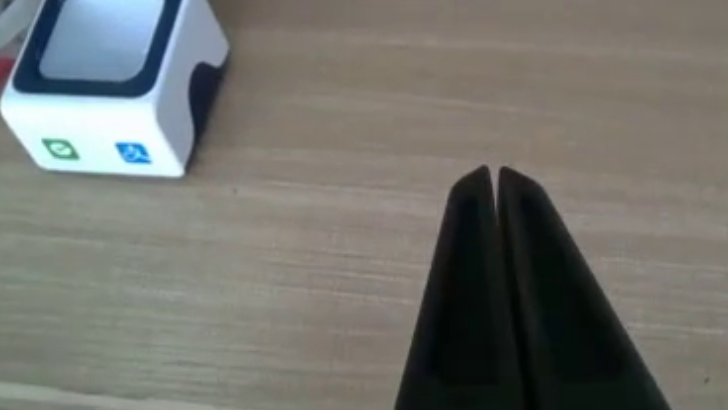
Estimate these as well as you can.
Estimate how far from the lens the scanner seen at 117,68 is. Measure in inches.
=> 15.2 in.
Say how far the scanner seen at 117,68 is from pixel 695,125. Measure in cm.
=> 35.3 cm.
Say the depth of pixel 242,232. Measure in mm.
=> 385 mm.
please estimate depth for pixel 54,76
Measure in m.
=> 0.389 m.
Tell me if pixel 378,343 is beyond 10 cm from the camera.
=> Yep.
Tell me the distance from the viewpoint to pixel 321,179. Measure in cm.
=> 39.9 cm.
